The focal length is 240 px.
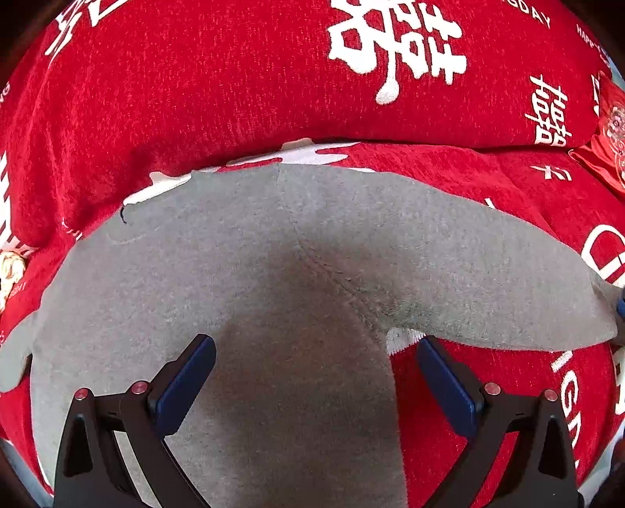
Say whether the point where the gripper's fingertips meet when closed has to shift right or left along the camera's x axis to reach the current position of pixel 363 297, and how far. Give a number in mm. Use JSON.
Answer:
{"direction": "right", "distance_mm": 28}

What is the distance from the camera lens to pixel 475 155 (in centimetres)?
24.4

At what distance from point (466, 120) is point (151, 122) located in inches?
15.04

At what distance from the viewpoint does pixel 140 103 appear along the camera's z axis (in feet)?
0.544

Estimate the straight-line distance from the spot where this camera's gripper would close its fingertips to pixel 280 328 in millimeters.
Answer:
19

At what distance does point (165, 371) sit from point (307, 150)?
275 mm

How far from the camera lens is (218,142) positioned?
224 millimetres

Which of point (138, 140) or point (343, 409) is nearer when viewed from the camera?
point (343, 409)

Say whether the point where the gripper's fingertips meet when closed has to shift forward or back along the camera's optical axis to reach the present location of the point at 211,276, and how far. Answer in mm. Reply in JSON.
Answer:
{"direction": "forward", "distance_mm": 32}

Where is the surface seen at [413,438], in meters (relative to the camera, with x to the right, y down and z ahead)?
(0.046, 0.079, 0.084)

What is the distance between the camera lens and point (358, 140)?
0.272m

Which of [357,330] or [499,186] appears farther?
[499,186]

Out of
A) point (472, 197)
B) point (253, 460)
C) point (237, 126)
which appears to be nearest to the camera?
point (253, 460)

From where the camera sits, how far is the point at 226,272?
16.3 centimetres

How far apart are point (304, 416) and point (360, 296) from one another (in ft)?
0.239

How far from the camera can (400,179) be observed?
201 millimetres

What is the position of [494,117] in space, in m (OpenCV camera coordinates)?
(0.257, -0.212, 0.221)

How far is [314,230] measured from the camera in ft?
0.572

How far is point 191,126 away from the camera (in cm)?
20.0

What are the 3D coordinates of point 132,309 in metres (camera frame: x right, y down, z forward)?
(-0.150, 0.035, 0.154)

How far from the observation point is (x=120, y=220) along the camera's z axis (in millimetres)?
232

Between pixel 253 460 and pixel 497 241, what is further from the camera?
pixel 497 241

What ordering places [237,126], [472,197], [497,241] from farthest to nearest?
[237,126] → [472,197] → [497,241]

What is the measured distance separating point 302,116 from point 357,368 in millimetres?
237

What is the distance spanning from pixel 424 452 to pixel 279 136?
0.296 m

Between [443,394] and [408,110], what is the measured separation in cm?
27.9

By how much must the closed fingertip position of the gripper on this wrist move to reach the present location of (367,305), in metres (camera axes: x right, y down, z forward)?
(0.030, -0.013, 0.001)
